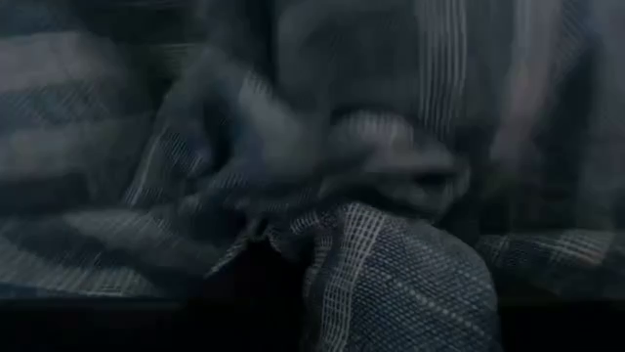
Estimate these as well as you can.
1. What's the distance to the point at (299, 248) from the camera position? (Unit: centimetres) A rough figure will do. Use a full sentence.
The camera is separated from the point at (299, 248) by 8 cm.
